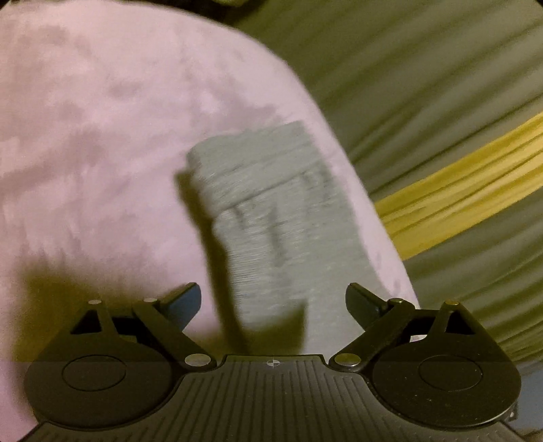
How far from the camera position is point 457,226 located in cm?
95.1

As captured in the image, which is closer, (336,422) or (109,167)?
(336,422)

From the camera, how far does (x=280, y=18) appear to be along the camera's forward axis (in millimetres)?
951

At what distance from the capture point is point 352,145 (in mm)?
1066

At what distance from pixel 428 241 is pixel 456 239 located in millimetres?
148

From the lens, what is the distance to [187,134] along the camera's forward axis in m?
0.200

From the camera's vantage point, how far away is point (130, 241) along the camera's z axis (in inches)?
5.33

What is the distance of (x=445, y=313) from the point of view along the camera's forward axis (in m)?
0.071

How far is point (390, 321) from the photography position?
0.074 m

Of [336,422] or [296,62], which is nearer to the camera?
[336,422]

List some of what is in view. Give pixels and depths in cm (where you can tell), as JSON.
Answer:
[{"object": "pink bedspread", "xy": [85, 153], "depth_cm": 12.9}, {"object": "pants", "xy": [272, 218]}]

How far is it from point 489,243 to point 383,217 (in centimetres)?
57.5

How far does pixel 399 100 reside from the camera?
881 mm

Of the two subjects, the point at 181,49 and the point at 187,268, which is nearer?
the point at 187,268

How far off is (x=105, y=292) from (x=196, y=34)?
34.9cm

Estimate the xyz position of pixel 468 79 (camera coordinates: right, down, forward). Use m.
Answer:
(0.792, -0.594, 0.681)

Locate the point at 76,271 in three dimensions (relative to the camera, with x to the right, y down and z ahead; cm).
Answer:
(-10.8, 2.6, 10.5)

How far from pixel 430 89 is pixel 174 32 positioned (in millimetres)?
992
